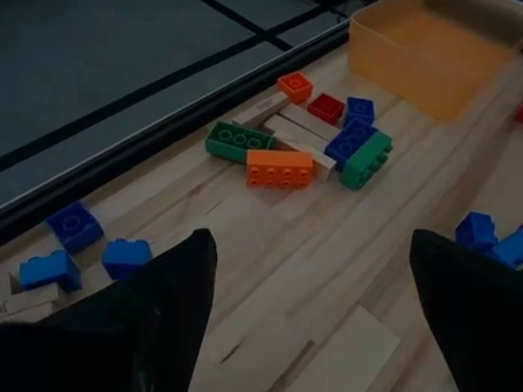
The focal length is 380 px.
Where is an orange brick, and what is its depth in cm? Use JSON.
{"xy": [280, 169], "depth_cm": 36.8}
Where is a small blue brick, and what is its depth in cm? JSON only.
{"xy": [127, 256], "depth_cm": 29.0}
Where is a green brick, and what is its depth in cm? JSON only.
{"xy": [231, 139], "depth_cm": 39.6}
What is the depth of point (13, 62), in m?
1.785
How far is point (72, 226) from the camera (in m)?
0.316
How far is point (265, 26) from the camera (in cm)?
217.1
